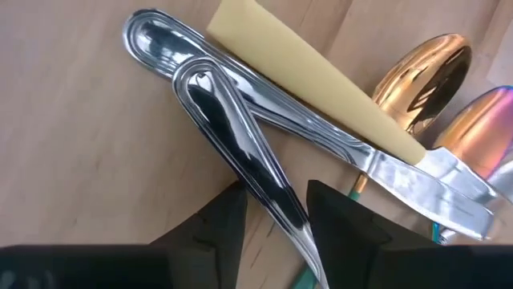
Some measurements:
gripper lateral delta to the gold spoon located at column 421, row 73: Right 4.8 cm.
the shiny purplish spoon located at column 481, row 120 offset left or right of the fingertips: Right 7.5 cm.
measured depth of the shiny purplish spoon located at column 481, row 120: 9.7 cm.
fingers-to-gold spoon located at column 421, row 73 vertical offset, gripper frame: Up 4.8 cm.
